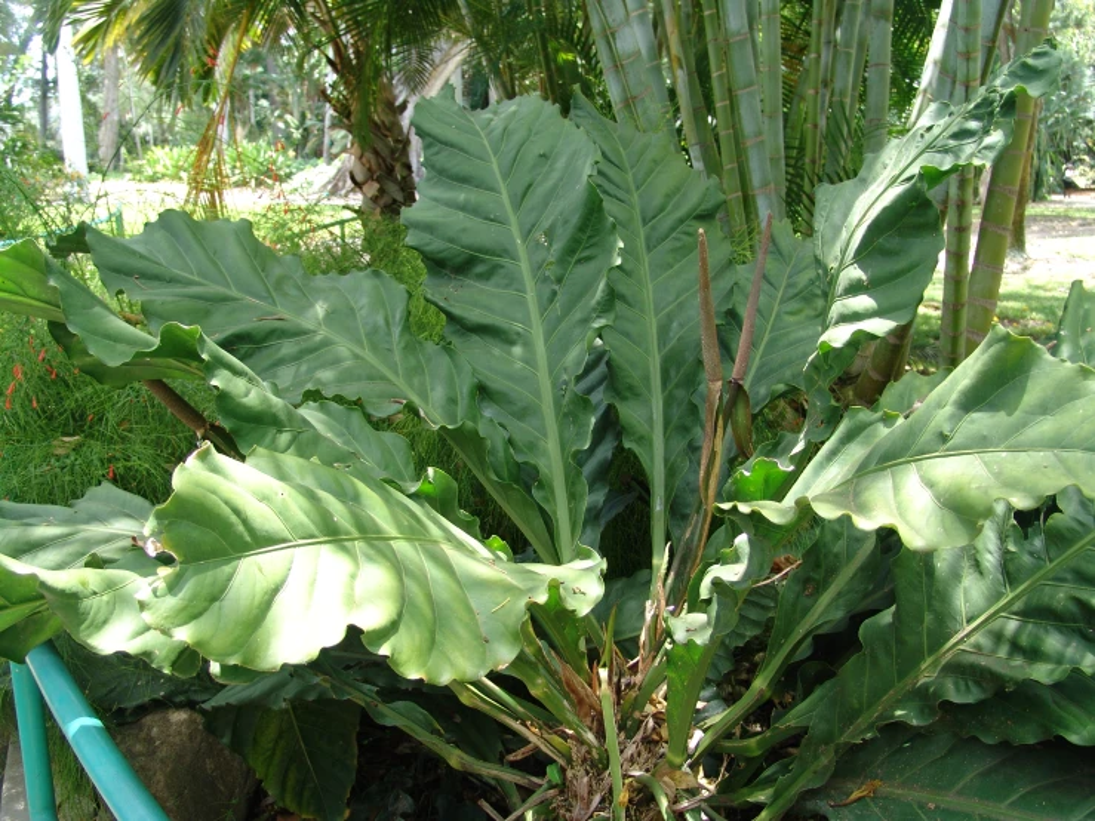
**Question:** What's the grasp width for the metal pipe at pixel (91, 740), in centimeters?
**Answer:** 5.2 cm or so.

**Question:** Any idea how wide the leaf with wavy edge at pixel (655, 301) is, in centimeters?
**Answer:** That'd be about 22.8 cm.

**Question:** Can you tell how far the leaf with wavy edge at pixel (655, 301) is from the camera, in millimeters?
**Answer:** Roughly 2822 mm from the viewpoint.

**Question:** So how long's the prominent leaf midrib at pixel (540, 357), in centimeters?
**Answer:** Approximately 85.6 cm.

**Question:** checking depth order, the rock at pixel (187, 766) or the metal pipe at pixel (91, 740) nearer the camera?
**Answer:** the metal pipe

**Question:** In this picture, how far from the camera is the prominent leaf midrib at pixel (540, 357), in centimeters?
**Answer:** 273.5 cm from the camera.

